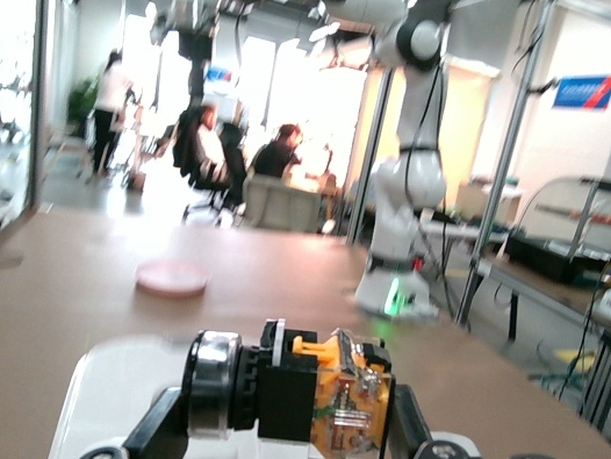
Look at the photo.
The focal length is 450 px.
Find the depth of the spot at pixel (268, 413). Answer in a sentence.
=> The spot at pixel (268, 413) sits about 141 mm away.
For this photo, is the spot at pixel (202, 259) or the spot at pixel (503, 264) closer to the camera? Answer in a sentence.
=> The spot at pixel (202, 259) sits closer.
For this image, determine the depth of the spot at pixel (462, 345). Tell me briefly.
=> Somewhere near 1058 mm.
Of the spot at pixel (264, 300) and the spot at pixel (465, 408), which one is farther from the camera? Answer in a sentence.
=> The spot at pixel (264, 300) sits farther back.
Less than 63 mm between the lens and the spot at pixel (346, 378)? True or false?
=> False.
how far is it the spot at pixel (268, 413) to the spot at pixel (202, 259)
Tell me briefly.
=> Straight line: 1234 mm.
